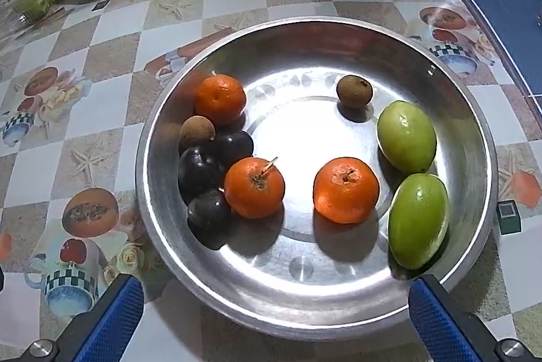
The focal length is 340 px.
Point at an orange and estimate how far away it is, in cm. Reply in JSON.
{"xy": [346, 184], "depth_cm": 18.4}
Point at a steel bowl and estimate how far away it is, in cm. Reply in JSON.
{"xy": [297, 275], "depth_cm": 19.8}
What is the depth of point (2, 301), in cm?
20.1
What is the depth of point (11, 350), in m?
0.183
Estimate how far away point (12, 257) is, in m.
0.217
